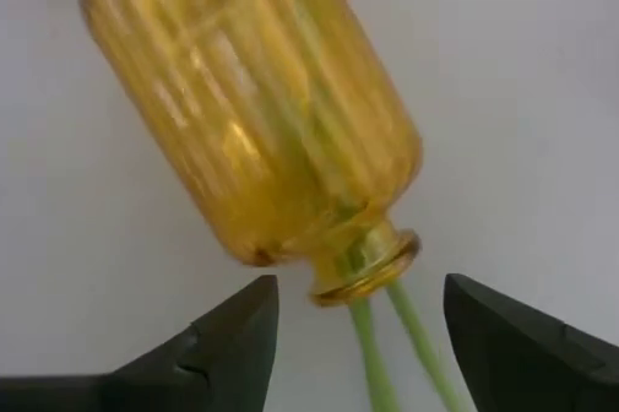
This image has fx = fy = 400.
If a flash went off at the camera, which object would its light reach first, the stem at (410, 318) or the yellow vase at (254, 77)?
the yellow vase
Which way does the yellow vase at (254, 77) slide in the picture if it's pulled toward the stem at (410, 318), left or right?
right
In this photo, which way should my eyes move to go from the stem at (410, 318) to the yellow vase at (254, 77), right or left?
left
